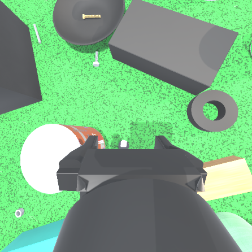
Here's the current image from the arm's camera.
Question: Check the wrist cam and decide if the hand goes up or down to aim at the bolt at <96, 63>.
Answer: Up.

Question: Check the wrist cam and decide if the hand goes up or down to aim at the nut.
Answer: Down.

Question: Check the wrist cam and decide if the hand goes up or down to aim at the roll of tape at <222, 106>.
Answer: Up.

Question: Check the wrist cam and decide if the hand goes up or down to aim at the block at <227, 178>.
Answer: Down.

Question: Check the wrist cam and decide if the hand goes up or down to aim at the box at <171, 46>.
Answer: Up.

